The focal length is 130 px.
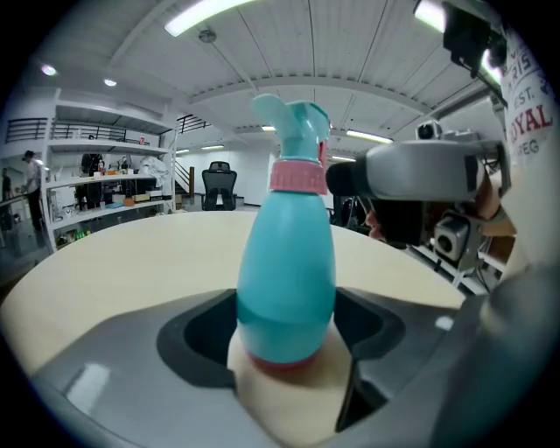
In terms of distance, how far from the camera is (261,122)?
3.410 metres

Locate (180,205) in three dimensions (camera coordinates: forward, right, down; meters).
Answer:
(2.840, -2.606, -0.490)

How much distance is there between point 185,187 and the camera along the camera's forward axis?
4862 millimetres

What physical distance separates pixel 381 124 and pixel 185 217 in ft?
13.896

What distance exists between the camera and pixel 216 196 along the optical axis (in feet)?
6.315

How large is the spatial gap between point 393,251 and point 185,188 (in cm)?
668.4

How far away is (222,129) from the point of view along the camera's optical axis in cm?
339.6

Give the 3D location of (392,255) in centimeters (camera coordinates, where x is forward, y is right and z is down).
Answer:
(33.2, 33.4, 9.4)

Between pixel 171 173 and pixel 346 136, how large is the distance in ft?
14.522

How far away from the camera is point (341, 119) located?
105.94 inches

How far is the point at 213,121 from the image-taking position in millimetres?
2907

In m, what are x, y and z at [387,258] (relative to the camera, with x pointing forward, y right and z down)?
(0.312, 0.295, 0.097)

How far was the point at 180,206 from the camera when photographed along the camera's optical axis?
111.85 inches

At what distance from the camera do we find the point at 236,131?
3.812 metres

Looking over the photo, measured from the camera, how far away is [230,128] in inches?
142.20
